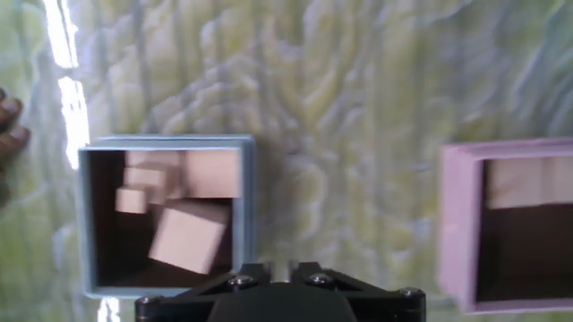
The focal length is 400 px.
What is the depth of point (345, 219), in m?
0.46
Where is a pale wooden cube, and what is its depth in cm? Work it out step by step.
Pixel: (193, 222)
Edge pixels: (179, 267), (200, 203)
Size in the image = √((200 - 179)² + (267 - 203)²) = 67 px
Physical size ≈ 6.5 cm
Distance = focal length · physical size / size in the image = 400 · 6.5 / 67 = 38.8 cm
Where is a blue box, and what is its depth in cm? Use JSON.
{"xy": [108, 281], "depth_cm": 41.7}
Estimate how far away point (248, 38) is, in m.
0.43
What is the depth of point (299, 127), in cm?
44.1
